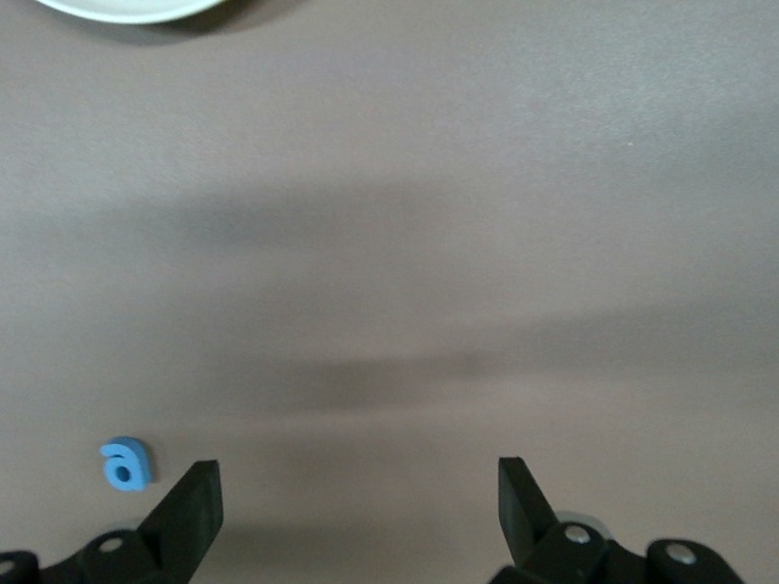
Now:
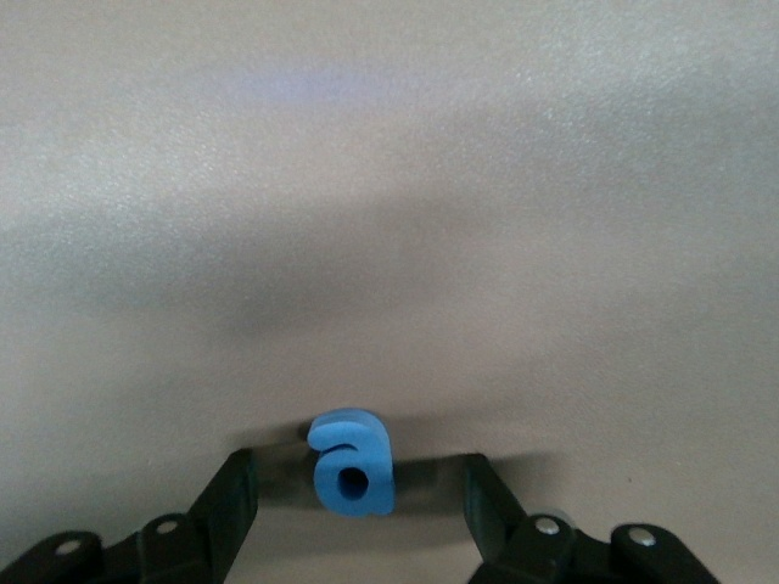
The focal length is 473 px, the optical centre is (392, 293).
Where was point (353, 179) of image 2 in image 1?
[120, 332]
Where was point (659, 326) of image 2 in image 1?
[268, 413]
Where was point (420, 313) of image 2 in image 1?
[155, 395]
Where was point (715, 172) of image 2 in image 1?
[283, 346]
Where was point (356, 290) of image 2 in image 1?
[125, 381]
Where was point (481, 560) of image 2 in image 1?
on the gripper
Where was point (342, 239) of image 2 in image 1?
[117, 358]
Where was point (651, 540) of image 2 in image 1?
on the gripper
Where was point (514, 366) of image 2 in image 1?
[202, 425]
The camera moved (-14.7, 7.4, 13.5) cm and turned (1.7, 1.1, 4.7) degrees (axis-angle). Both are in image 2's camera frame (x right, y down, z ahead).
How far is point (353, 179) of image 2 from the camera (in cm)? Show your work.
Same point in image 1: (120, 332)
Lens distortion: small
With the camera's turn undone = (120, 332) rotated by (-1.7, -1.1, -4.7) degrees = (112, 370)
Parallax in x = 112 − 353 = -241 px
Pixels from centre = 112 − 392 = -280 px
Depth = (focal length × move right − pixels from centre × move ahead) ÷ parallax = (473 × (-14.7) − (-280) × 13.5) ÷ (-241) = (-6953.1 − (-3780)) ÷ (-241) = -3173.1 ÷ (-241) = 13.2 cm
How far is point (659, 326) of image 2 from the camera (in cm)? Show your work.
Same point in image 1: (268, 413)
Lens distortion: small
With the camera's turn undone = (268, 413) rotated by (-1.7, -1.1, -4.7) degrees = (268, 439)
Parallax in x = 268 − 659 = -391 px
Pixels from centre = 268 − 392 = -124 px
Depth = (focal length × move right − pixels from centre × move ahead) ÷ parallax = (473 × (-14.7) − (-124) × 13.5) ÷ (-391) = (-6953.1 − (-1674)) ÷ (-391) = -5279.1 ÷ (-391) = 13.5 cm
